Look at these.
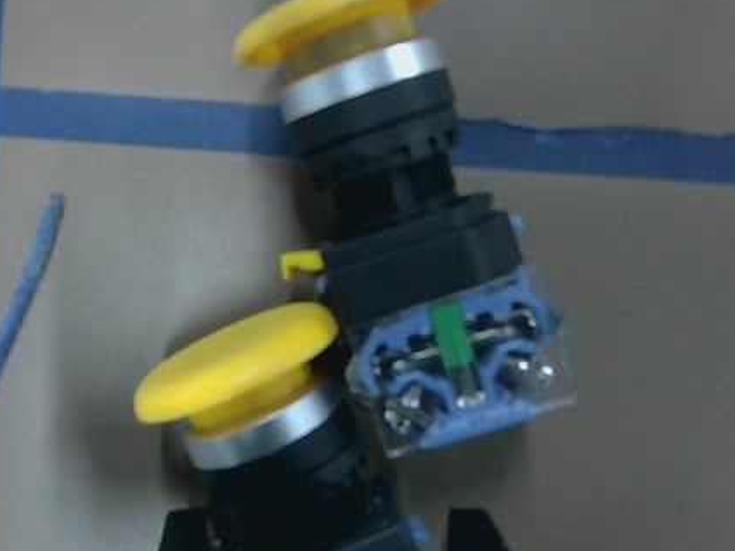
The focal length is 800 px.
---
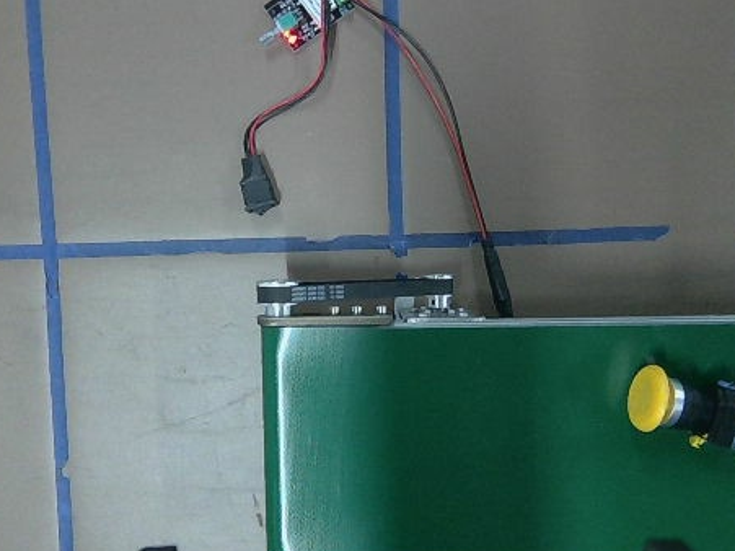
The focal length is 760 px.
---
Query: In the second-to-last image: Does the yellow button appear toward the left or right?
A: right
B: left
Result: B
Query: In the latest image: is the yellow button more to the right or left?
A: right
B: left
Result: A
